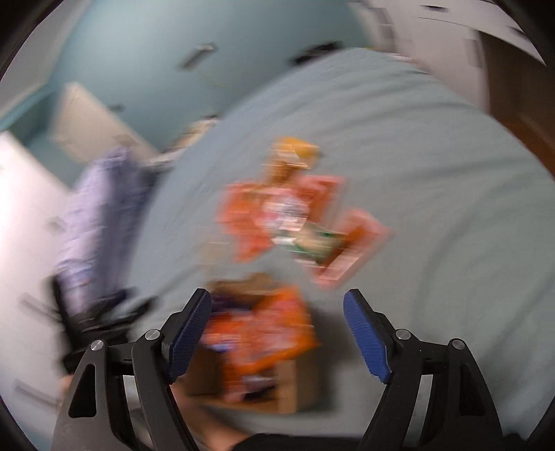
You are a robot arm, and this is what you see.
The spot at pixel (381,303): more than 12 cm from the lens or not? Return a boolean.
true
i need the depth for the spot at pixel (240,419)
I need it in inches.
8.4 in
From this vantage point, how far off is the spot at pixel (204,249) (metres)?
0.439 m
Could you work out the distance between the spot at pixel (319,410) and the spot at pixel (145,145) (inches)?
113.0 in
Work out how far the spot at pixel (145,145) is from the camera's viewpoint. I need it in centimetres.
210.5 cm
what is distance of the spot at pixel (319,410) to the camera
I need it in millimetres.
178 mm
